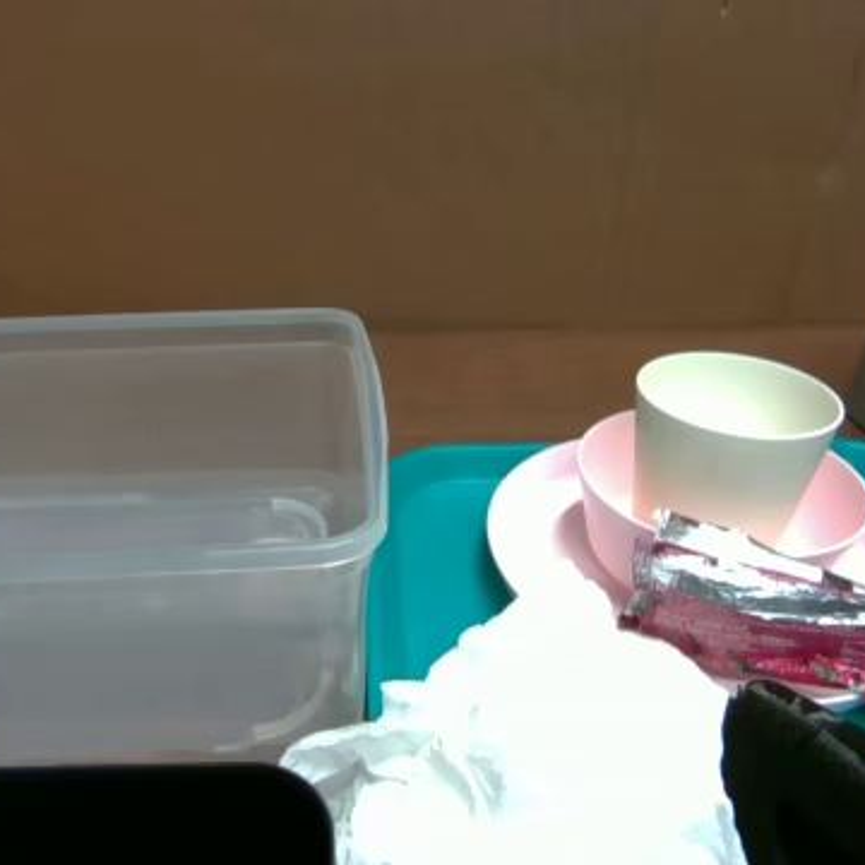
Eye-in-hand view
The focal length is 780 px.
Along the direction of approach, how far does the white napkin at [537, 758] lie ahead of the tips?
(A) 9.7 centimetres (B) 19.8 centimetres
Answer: A
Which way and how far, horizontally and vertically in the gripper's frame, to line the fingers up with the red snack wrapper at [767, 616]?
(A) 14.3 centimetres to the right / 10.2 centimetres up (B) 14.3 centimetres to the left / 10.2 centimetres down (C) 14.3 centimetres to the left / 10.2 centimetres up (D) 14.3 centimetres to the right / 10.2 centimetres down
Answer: D
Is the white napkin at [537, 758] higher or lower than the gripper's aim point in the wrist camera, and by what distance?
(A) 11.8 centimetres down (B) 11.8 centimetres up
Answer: A
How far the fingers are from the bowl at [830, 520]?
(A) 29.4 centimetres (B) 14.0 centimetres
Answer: A
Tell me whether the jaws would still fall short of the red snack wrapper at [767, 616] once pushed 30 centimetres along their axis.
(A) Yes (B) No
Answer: B
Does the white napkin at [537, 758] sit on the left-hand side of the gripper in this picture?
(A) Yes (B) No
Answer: B
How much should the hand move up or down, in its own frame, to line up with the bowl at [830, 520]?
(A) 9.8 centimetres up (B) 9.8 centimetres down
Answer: B
